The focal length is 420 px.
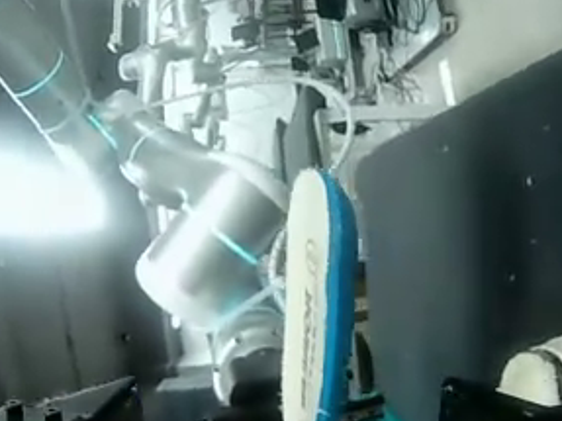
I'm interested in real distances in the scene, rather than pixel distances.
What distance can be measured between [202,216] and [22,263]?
12.420 feet

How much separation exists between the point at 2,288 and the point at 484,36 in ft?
12.355

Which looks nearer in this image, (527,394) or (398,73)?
(527,394)

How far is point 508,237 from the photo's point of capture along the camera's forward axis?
264 millimetres

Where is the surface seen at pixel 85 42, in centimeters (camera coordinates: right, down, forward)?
(-257.4, -226.7, 469.7)

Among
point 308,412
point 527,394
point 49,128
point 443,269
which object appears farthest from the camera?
point 49,128

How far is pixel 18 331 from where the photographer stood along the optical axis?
3.117 metres

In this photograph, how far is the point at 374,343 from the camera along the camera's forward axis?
685 mm

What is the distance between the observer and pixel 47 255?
3850mm

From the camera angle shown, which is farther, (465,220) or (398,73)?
(398,73)

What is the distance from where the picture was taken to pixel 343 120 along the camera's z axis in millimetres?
1334

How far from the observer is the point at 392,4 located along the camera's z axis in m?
1.974

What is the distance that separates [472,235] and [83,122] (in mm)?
562

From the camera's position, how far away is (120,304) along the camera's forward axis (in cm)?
574.6

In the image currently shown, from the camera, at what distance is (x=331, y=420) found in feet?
0.377

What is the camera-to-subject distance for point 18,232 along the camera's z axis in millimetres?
3284

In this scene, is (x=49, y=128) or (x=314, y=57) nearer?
(x=49, y=128)

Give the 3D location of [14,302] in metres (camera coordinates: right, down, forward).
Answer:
(-2.418, 0.772, 3.104)

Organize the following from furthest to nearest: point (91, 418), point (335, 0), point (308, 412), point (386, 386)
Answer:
point (335, 0)
point (386, 386)
point (308, 412)
point (91, 418)

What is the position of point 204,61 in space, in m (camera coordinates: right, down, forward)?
(-0.388, -0.761, 1.985)

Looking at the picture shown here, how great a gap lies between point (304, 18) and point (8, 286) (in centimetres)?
361.7

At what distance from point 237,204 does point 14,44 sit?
1.193 ft

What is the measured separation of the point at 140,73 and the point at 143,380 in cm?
592.2
